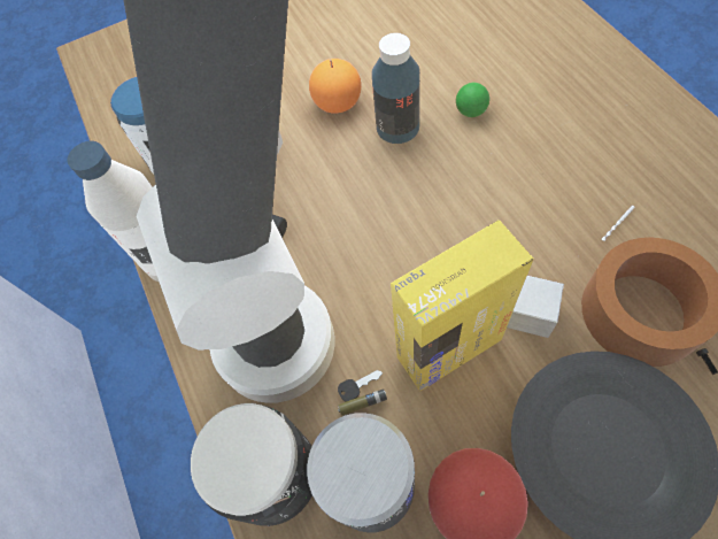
which one is more distant the battery at (362,402) or the box at (457,303)
Reply in plain English. My answer is the battery.
Of the two, pixel (506,302) and pixel (603,266), which is closest to the camera? Reply in plain English. Pixel (506,302).
Which has the larger depth value, pixel (616,347) or the can at (362,472)? Reply in plain English. Pixel (616,347) is the farther one.
